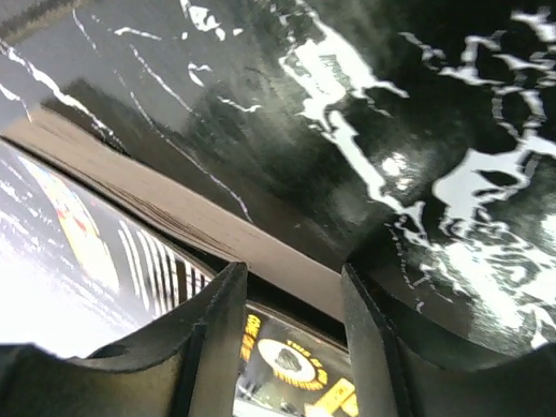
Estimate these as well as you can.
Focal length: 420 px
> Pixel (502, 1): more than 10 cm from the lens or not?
Nope.
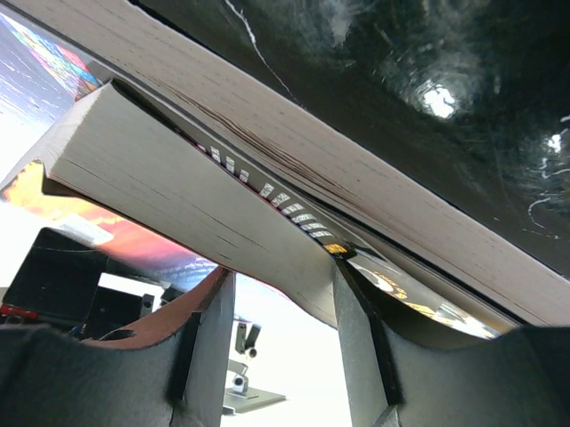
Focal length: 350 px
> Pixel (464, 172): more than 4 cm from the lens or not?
Yep.
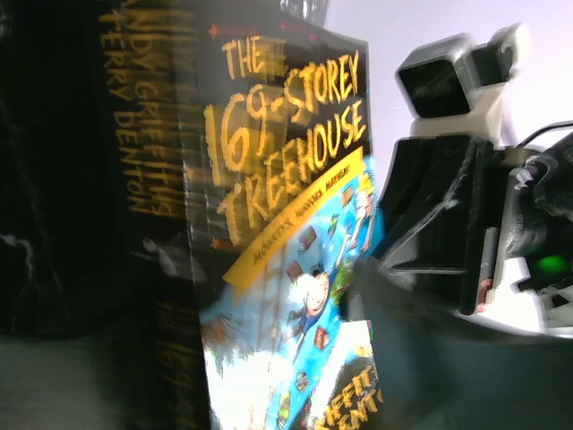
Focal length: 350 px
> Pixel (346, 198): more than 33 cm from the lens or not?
Nope.
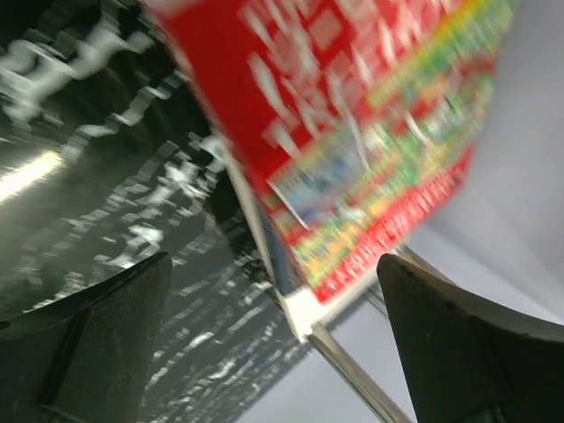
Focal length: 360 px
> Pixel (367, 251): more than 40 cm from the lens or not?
Nope.
